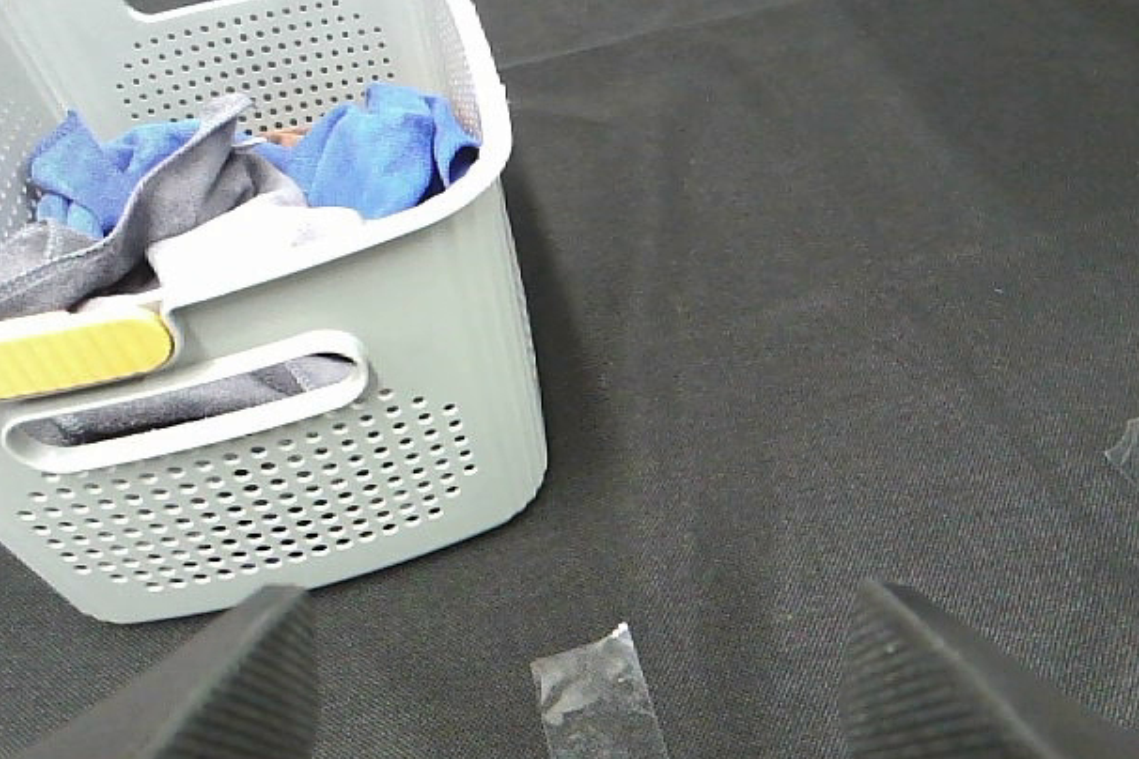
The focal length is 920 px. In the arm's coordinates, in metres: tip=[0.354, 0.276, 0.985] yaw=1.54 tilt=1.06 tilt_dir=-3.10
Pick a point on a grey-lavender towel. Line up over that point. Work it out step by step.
Grey-lavender towel: at (192, 179)
Where the gripper would land: below the picture
Gap right in the picture ≈ -0.200 m
Gap up in the picture ≈ 0.315 m
Picture right, in the arm's axes = (cos(yaw), sin(yaw)) = (cos(1.54), sin(1.54)) = (0.031, 1.000)
Picture up, in the arm's axes = (-sin(yaw), cos(yaw)) = (-1.000, 0.031)
Move = gap right · picture right + gap up · picture up = -0.200 · (0.031, 1.000) + 0.315 · (-1.000, 0.031) = (-0.321, -0.190) m
Goal = tip + move = (0.354, 0.276) + (-0.321, -0.190) = (0.033, 0.086) m
Length of the move = √((-0.321)² + (-0.190)²) = 0.373 m
Lined up before moving (within 0.02 m)? 0.373 ≥ 0.02, so no
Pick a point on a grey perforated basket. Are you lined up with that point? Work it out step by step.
Grey perforated basket: at (339, 496)
Where the gripper would land: below the picture
Gap right in the picture ≈ -0.116 m
Gap up in the picture ≈ 0.160 m
Picture right, in the arm's axes = (cos(yaw), sin(yaw)) = (cos(1.54), sin(1.54)) = (0.031, 1.000)
Picture up, in the arm's axes = (-sin(yaw), cos(yaw)) = (-1.000, 0.031)
Move = gap right · picture right + gap up · picture up = -0.116 · (0.031, 1.000) + 0.160 · (-1.000, 0.031) = (-0.164, -0.111) m
Goal = tip + move = (0.354, 0.276) + (-0.164, -0.111) = (0.190, 0.165) m
Length of the move = √((-0.164)² + (-0.111)²) = 0.198 m
Lined up (within 0.02 m)? 0.198 ≥ 0.02, so no
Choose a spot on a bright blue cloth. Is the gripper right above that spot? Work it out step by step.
Bright blue cloth: at (378, 143)
Where the gripper would land: below the picture
Gap right in the picture ≈ -0.126 m
Gap up in the picture ≈ 0.377 m
Picture right, in the arm's axes = (cos(yaw), sin(yaw)) = (cos(1.54), sin(1.54)) = (0.031, 1.000)
Picture up, in the arm's axes = (-sin(yaw), cos(yaw)) = (-1.000, 0.031)
Move = gap right · picture right + gap up · picture up = -0.126 · (0.031, 1.000) + 0.377 · (-1.000, 0.031) = (-0.381, -0.114) m
Goal = tip + move = (0.354, 0.276) + (-0.381, -0.114) = (-0.027, 0.162) m
Length of the move = √((-0.381)² + (-0.114)²) = 0.398 m
Lined up (within 0.02 m)? 0.398 ≥ 0.02, so no
